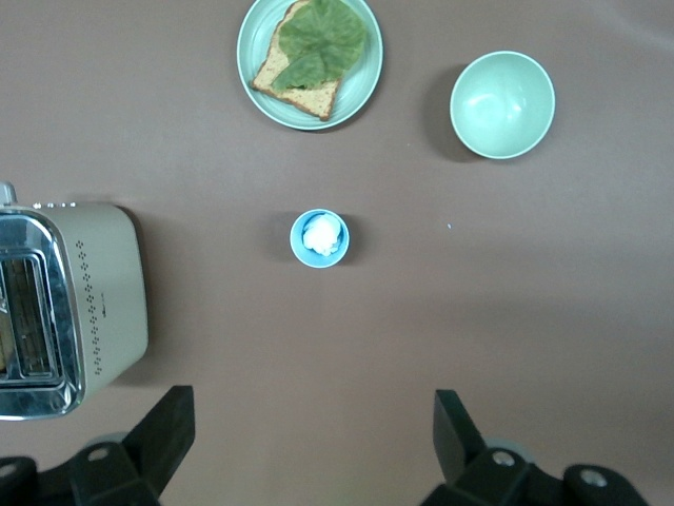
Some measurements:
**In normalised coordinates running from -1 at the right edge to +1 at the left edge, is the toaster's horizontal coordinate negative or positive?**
positive

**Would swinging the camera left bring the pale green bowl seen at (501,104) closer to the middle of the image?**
no

